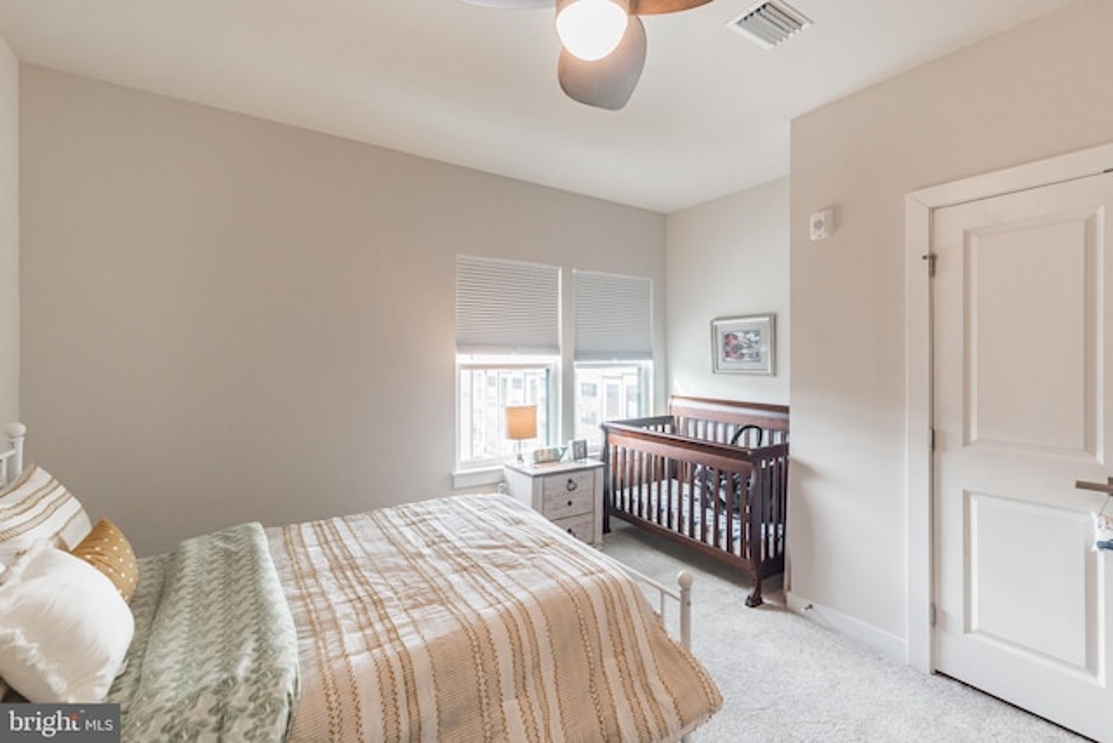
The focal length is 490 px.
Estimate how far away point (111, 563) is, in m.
1.438
